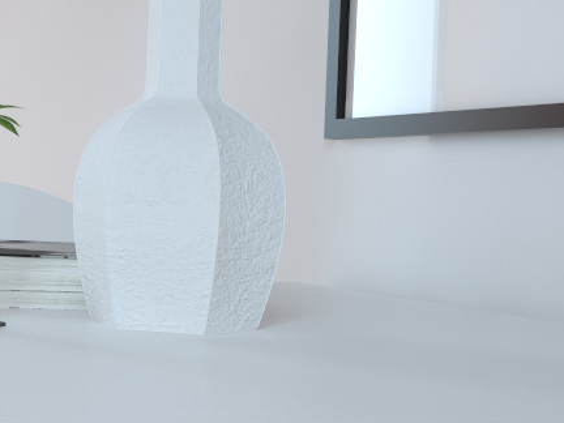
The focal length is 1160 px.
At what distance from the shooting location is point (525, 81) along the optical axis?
1064 mm

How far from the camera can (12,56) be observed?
224 centimetres

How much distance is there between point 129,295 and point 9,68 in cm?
160

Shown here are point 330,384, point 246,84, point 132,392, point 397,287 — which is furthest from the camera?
point 246,84

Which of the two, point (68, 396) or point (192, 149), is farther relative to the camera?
point (192, 149)

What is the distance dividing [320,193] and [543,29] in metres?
0.37

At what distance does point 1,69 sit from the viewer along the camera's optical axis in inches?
90.2

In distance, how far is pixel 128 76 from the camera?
5.84ft

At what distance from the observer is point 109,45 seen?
185 cm

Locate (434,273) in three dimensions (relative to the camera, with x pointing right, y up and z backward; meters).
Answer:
(0.15, -0.06, -1.17)

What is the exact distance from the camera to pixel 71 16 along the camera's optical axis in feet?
6.52

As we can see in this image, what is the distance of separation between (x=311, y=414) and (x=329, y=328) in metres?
0.35

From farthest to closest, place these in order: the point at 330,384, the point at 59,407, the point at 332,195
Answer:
the point at 332,195 → the point at 330,384 → the point at 59,407

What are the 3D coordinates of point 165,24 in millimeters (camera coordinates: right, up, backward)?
(-79, 127, -777)

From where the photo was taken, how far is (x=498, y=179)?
1103mm

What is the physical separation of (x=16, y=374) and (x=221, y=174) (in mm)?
236

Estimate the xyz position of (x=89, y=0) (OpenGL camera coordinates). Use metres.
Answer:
(-0.32, 0.36, -1.92)

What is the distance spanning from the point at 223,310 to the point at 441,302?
1.47 ft

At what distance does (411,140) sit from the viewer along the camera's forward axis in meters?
1.21

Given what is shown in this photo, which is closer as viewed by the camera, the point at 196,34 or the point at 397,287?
the point at 196,34

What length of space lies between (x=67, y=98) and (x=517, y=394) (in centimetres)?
152

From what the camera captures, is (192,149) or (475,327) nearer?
(192,149)

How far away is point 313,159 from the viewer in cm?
135
